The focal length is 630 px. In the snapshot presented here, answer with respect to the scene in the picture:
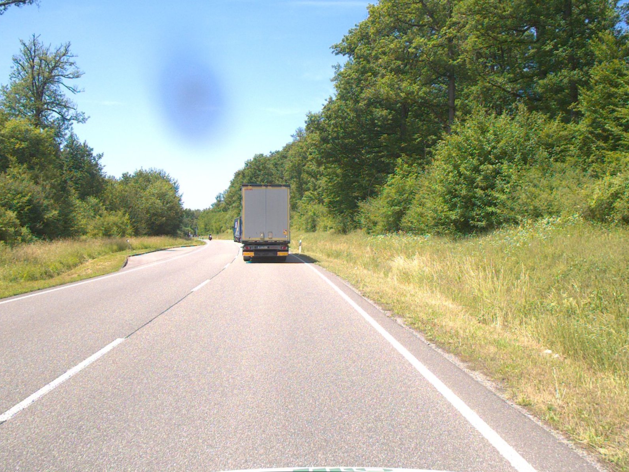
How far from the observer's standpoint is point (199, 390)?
625 cm

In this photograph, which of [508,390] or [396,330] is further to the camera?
[396,330]

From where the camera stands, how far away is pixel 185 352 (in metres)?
8.19

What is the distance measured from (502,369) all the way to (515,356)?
1.02 meters

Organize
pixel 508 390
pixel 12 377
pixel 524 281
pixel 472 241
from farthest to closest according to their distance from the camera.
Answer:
pixel 472 241 > pixel 524 281 > pixel 12 377 > pixel 508 390

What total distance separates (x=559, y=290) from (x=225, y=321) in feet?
23.5

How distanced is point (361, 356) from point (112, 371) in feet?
9.79

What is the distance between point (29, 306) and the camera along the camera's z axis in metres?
13.4

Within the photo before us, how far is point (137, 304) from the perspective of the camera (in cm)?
1364

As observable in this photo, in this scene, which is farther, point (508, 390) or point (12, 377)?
point (12, 377)

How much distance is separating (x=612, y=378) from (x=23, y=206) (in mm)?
44191

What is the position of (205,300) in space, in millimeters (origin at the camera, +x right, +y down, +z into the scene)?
(-2545, 1417, 14717)

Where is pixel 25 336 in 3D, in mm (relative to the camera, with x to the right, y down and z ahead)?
(-4343, 1432, 9521)

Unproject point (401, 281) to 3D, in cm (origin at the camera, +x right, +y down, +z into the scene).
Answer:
(285, 142, 2087)

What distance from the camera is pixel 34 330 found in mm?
10017

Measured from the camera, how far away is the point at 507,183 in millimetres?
27813

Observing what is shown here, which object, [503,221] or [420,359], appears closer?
[420,359]

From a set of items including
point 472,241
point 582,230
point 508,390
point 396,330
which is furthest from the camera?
point 472,241

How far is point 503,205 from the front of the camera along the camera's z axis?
25.9 metres

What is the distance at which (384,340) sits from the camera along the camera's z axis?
9128 millimetres

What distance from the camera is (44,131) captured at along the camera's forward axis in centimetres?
7560

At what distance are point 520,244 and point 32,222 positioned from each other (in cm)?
3654

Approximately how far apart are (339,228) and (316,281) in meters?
50.6
